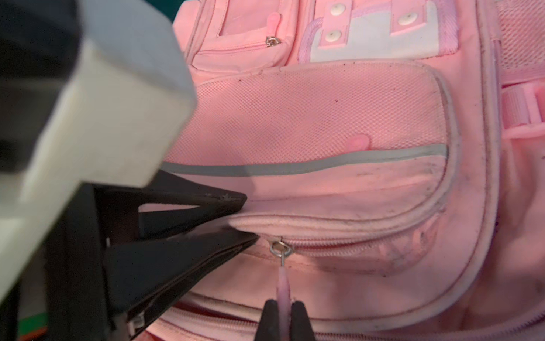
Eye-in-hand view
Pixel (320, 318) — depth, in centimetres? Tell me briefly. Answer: Somewhere near 12.5 centimeters.
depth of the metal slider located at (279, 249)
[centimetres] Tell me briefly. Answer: Depth: 13.7 centimeters.
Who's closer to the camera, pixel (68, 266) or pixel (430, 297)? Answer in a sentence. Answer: Pixel (68, 266) is in front.
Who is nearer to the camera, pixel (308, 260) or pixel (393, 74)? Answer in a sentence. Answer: I'd say pixel (308, 260).
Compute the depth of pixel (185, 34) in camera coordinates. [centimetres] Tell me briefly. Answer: 29.1 centimeters from the camera.
